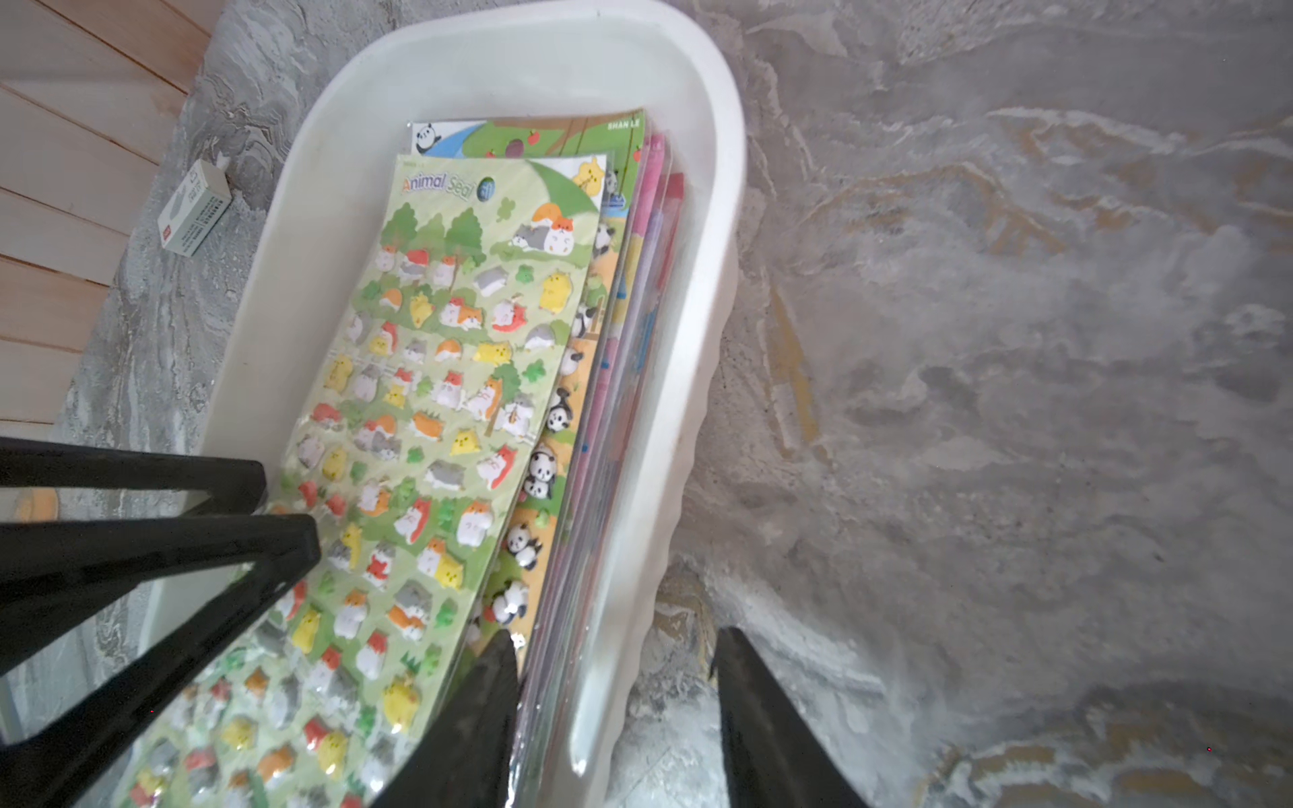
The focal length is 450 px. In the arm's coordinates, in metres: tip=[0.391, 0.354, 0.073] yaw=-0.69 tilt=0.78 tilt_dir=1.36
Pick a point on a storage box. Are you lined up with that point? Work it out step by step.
Storage box: pixel (714, 209)
Going straight down, the gripper lands at: (700, 605)
Error right in the image ≈ 0.023 m
Error up in the image ≈ 0.089 m
Image right, in the arm's axes = (cos(yaw), sin(yaw)) = (cos(-0.69), sin(-0.69)) = (0.771, -0.637)
Image up, in the arm's axes = (-sin(yaw), cos(yaw)) = (0.637, 0.771)
Move = error right × image right + error up × image up = 0.023 × (0.771, -0.637) + 0.089 × (0.637, 0.771) = (0.074, 0.054) m
New position = tip + move = (0.391, 0.354) + (0.074, 0.054) = (0.465, 0.408) m
Distance to move = √(0.074² + 0.054²) = 0.092 m
Lined up (within 0.02 m)? 0.092 ≥ 0.02, so no
